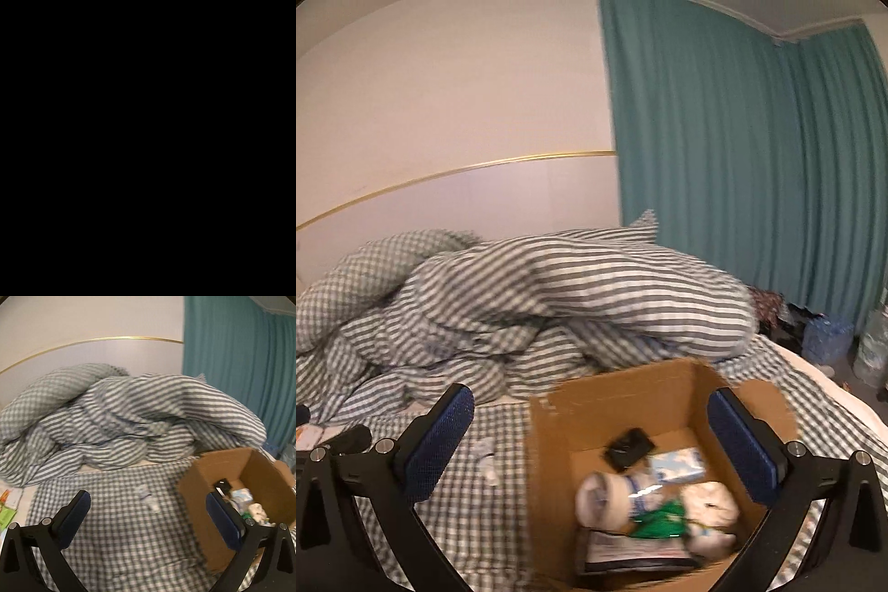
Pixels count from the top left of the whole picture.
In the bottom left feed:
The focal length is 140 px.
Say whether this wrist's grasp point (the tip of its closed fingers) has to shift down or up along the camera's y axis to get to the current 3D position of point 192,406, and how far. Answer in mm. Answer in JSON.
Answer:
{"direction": "up", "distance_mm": 159}

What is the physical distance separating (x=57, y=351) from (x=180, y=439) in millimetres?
1242

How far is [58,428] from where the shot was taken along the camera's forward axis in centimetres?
42.5

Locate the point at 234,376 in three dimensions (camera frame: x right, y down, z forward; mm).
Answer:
(1147, -918, 1462)

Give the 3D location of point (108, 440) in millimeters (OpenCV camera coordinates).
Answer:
(-149, -16, 513)

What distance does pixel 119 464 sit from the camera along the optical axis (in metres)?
0.492

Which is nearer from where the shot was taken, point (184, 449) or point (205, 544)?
point (205, 544)

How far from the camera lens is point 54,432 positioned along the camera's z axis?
42.1cm

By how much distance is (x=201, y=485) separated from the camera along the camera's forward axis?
0.949ft

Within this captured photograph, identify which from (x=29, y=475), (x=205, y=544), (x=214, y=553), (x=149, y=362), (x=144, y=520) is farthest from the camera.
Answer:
(x=149, y=362)

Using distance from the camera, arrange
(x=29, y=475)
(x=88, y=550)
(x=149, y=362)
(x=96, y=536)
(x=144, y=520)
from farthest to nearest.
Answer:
(x=149, y=362) → (x=29, y=475) → (x=144, y=520) → (x=96, y=536) → (x=88, y=550)

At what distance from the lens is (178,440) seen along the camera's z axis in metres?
0.513

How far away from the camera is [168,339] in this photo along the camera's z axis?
40.48 inches

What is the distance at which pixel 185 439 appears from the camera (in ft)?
1.656

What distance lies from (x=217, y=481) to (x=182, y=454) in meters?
0.170

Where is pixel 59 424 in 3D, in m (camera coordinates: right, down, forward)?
(-0.312, -0.073, 0.425)

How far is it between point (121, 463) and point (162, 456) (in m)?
0.159

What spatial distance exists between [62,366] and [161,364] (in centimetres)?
89.9

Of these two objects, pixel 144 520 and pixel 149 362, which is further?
pixel 149 362

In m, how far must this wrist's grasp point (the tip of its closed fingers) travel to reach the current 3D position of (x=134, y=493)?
0.320

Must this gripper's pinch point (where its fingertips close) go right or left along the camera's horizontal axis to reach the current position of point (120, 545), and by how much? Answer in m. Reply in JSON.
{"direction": "left", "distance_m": 0.067}

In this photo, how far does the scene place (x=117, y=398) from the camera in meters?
0.401

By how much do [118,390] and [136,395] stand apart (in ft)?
0.189

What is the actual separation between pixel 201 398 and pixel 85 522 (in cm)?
49.1

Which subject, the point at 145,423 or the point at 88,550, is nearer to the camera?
the point at 88,550

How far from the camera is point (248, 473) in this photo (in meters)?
0.398

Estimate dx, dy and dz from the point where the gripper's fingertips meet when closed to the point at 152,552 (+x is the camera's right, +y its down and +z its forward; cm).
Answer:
(1.2, 21.6, 13.4)
